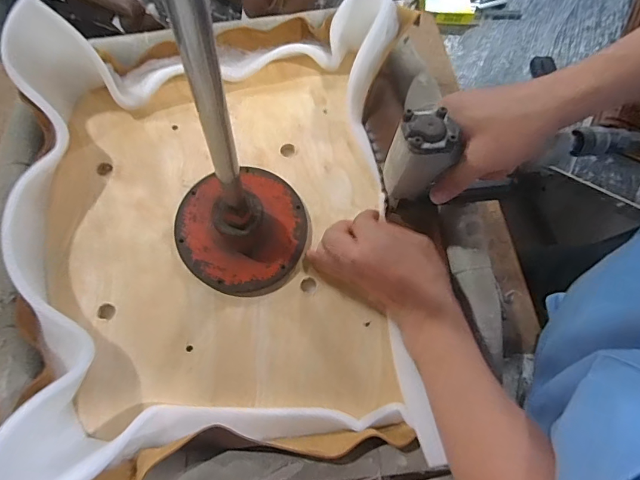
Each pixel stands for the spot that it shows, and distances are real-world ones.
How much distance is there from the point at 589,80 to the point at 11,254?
52.2 cm

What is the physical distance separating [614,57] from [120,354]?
511 millimetres

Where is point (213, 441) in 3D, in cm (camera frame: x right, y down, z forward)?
(-10.5, 19.8, 40.8)

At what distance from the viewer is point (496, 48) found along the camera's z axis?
1031 millimetres

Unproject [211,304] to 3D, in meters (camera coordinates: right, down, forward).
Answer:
(-0.120, 0.071, 0.455)

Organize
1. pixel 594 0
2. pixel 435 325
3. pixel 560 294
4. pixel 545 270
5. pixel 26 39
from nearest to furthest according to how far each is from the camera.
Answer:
pixel 435 325 < pixel 26 39 < pixel 560 294 < pixel 545 270 < pixel 594 0

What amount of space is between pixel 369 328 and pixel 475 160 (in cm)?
20.5

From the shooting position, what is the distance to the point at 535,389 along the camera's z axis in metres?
0.384

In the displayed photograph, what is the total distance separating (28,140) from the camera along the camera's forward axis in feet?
1.519

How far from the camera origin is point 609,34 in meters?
1.077

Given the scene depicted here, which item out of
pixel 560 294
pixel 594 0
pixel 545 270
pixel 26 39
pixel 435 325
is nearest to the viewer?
pixel 435 325

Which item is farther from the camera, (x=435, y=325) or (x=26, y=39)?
(x=26, y=39)

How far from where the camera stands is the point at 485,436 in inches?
13.26

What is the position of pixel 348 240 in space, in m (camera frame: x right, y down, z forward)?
(0.028, 0.002, 0.435)

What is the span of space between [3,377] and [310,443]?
0.303m

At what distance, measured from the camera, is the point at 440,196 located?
0.420m

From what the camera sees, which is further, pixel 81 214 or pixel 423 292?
pixel 81 214

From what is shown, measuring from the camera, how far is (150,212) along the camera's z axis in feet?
1.560

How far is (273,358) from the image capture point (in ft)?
1.465

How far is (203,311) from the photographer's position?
0.452 m

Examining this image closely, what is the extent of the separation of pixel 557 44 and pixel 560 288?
30.32 inches

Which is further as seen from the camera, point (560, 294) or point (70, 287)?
point (560, 294)

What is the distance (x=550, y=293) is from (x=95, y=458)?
0.534 metres
